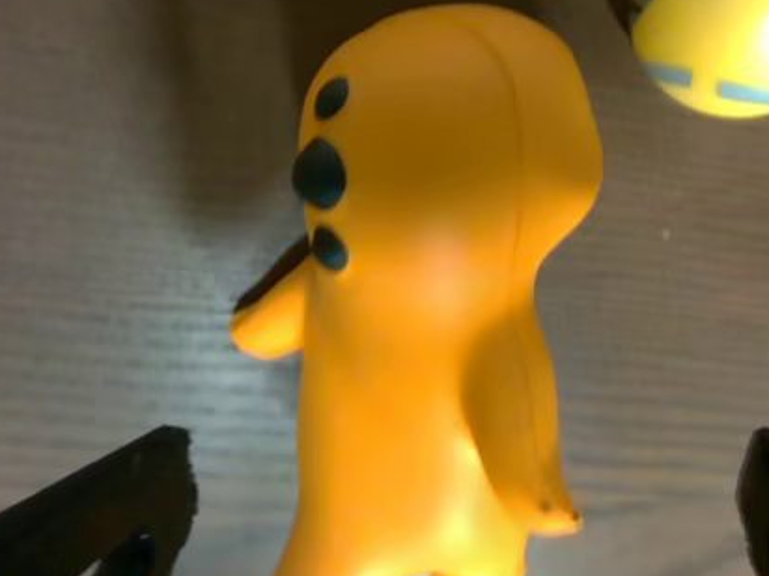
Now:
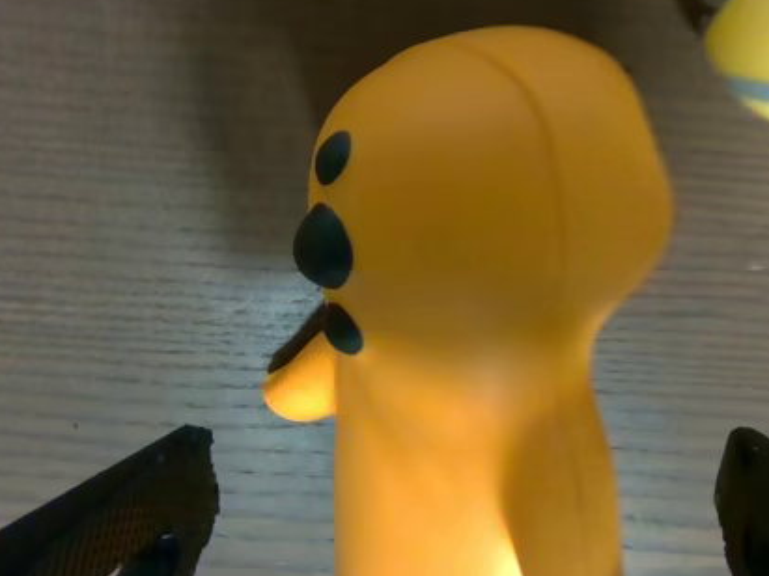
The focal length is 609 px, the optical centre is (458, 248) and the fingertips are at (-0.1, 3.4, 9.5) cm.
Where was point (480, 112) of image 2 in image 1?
[458, 66]
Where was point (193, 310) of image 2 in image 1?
[162, 254]
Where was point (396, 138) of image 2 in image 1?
[389, 83]
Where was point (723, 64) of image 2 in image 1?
[646, 53]
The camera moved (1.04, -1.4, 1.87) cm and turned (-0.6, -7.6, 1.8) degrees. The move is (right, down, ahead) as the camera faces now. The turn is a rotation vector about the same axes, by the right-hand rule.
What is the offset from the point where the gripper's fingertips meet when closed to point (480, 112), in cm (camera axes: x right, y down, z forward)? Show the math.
Match in image 1: (458, 66)
Lens distortion: small
With the camera's turn undone = (458, 66) rotated by (0.6, 7.6, -1.8) degrees = (533, 56)
Parallax in y = 56 - 112 = -56 px
Pixels from centre = 56 - 248 = -192 px
Depth = (focal length * move down - pixels from centre * move ahead) / parallax = (609 * (-1.4) - (-192) * 1.87) / (-56) = (-852.6 - (-359.04)) / (-56) = -493.56 / (-56) = 8.8 cm
Right of the camera = (x - centre x) * depth / focal length = (480 - 458) * 8.8 / 609 = 0.3 cm
Down from the camera = (y - centre y) * depth / focal length = (112 - 248) * 8.8 / 609 = -2.0 cm
From the fingertips = (right, down, depth) - fingertips = (0.3, -2.0, 8.8) - (-0.1, 3.4, 9.5) = (0.4, -5.4, -0.7) cm
Between the fingers? no
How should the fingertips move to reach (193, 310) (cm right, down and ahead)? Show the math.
Match in image 1: (162, 254)
Lens distortion: small
With the camera's turn undone = (162, 254) rotated by (0.6, 7.6, -1.8) degrees = (257, 255)
Parallax in x = 257 - 193 = 64 px
Pixels from centre = 257 - 458 = -201 px
Depth = (focal length * move right - pixels from centre * move ahead) / parallax = (609 * 1.04 - (-201) * 1.87) / 64 = (633.36 - (-375.87)) / 64 = 1009.23 / 64 = 15.8 cm
Right of the camera = (x - centre x) * depth / focal length = (193 - 458) * 15.8 / 609 = -6.9 cm
Down from the camera = (y - centre y) * depth / focal length = (310 - 248) * 15.8 / 609 = 1.6 cm
From the fingertips = (right, down, depth) - fingertips = (-6.9, 1.6, 15.8) - (-0.1, 3.4, 9.5) = (-6.8, -1.8, 6.3) cm
Between the fingers? no
